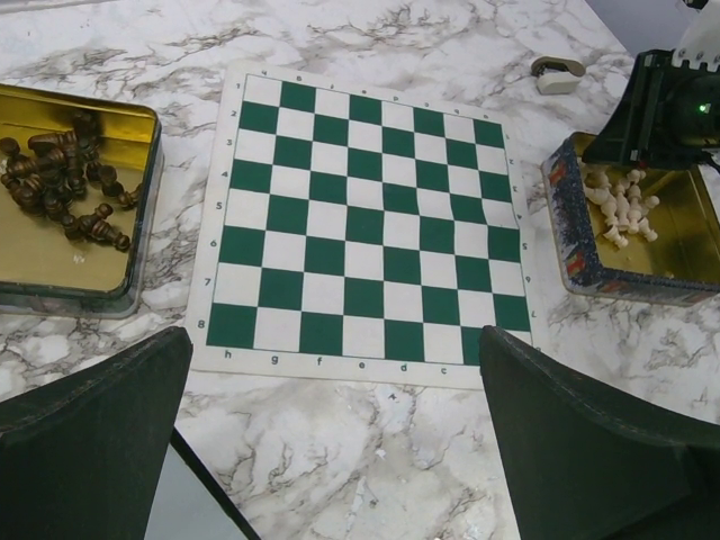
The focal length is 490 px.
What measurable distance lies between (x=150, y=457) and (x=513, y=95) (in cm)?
61.1

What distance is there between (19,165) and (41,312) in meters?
0.12

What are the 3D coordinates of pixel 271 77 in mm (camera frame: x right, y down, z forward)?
(-95, -206, 521)

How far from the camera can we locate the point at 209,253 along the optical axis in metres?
0.42

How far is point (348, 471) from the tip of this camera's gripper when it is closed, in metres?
0.26

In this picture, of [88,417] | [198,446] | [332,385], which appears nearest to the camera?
[88,417]

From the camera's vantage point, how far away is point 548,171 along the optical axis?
0.55 m

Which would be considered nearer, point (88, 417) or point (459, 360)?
point (88, 417)

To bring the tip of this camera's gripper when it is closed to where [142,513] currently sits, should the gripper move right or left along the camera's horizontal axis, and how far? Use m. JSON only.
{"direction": "left", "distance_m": 0.044}

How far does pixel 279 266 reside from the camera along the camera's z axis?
0.43 metres

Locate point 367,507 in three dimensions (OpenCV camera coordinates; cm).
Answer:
(0.5, 18.1, 36.8)

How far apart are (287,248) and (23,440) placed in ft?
1.22

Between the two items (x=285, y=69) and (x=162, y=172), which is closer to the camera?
(x=162, y=172)

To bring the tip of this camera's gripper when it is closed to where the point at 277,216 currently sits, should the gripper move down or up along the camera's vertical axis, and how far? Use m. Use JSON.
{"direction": "up", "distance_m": 0.070}

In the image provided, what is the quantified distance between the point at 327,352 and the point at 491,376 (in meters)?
0.28

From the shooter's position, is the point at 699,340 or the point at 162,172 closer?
the point at 162,172

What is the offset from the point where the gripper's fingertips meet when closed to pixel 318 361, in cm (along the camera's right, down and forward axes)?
(-2.6, 5.6, 25.5)

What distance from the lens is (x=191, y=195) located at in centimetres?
43.9

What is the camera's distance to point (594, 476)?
7.9 cm

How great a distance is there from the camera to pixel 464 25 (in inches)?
25.43

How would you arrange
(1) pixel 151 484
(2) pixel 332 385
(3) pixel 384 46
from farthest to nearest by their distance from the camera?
(3) pixel 384 46 → (2) pixel 332 385 → (1) pixel 151 484

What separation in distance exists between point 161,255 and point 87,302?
78 mm

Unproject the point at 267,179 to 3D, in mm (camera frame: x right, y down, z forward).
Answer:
(-89, -86, 465)

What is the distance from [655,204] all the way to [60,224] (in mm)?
605

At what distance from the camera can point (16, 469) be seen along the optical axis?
2.83 inches

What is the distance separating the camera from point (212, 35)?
527mm

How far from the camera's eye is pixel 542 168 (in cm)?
56.7
